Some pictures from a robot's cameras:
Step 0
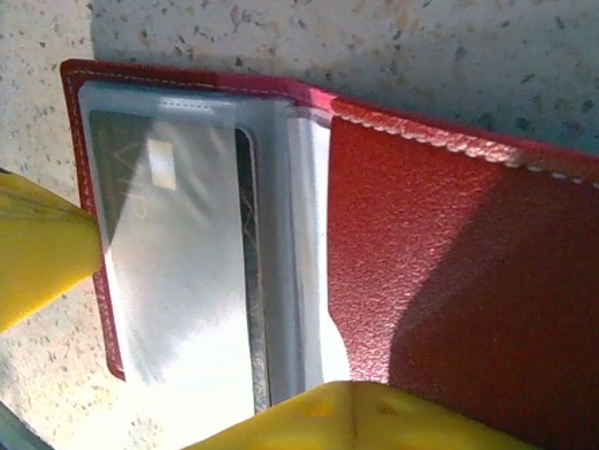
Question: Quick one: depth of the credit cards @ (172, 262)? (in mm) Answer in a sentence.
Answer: The estimated depth of the credit cards @ (172, 262) from the camera is 133 millimeters.

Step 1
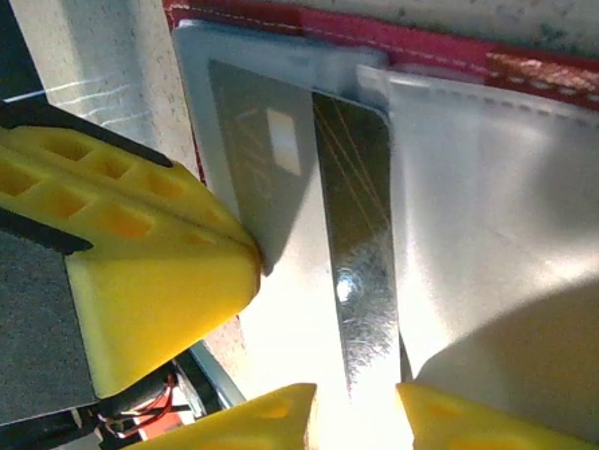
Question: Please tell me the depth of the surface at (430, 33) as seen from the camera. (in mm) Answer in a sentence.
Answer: The camera sees the surface at (430, 33) at a depth of 65 millimeters.

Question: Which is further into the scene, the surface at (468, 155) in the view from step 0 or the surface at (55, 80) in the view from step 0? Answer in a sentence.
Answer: Out of the surface at (468, 155) in the view from step 0 and the surface at (55, 80) in the view from step 0, the one further from the camera is the surface at (55, 80) in the view from step 0.

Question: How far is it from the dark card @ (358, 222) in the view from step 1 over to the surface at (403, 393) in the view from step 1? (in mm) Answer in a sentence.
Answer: A string stretched from the dark card @ (358, 222) in the view from step 1 to the surface at (403, 393) in the view from step 1 would measure 28 millimeters.

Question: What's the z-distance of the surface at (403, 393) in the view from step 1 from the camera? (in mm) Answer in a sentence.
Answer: From where the picture was taken, the surface at (403, 393) in the view from step 1 is about 82 millimeters away.

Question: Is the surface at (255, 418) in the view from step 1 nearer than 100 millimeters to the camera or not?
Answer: Yes

